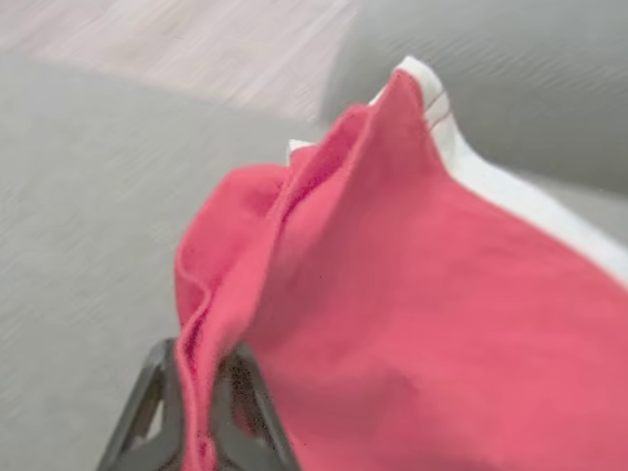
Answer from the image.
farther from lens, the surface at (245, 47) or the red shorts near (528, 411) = The surface at (245, 47).
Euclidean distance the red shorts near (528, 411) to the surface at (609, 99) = 11.0 in.
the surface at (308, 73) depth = 40.9 in.
